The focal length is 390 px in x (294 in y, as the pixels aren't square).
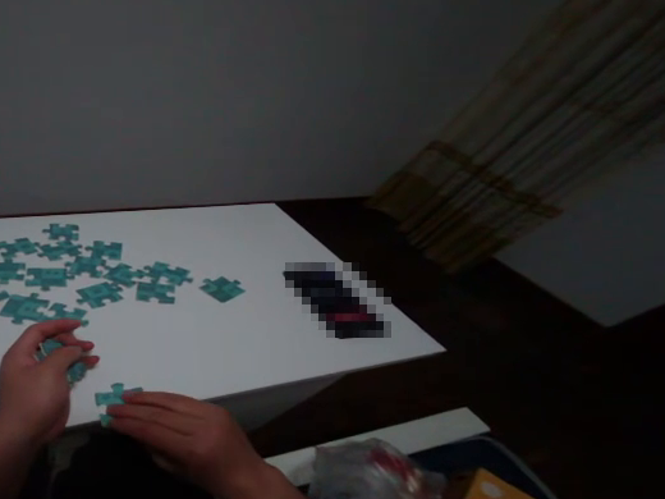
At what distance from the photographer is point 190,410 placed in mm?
334

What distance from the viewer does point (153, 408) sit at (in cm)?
32.4

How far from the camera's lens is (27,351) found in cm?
27.2

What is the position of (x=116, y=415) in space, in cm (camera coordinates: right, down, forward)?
(-18.2, 20.7, 31.6)

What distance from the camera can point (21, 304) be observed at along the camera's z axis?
0.38 metres

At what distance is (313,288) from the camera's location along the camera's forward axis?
62.0 centimetres

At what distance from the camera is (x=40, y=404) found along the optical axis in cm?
23.6

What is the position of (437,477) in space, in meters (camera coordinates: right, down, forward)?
(0.167, 0.487, 0.739)

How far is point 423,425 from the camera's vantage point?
0.84 m

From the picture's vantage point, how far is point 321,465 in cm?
63.6

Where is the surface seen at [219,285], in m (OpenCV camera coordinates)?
(-0.141, 0.061, 0.556)

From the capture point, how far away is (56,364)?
0.873 feet
